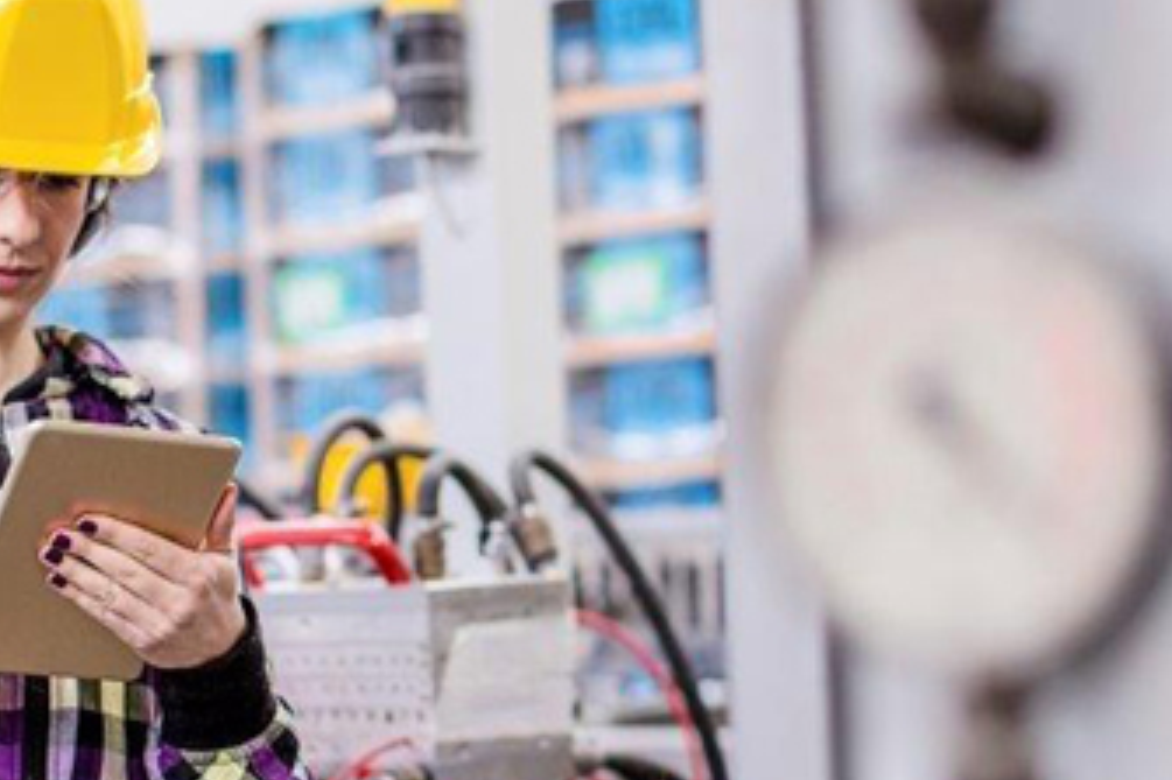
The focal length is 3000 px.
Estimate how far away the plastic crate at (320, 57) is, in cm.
871.9
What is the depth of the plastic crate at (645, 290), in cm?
828.1
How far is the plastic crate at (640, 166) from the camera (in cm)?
826.6
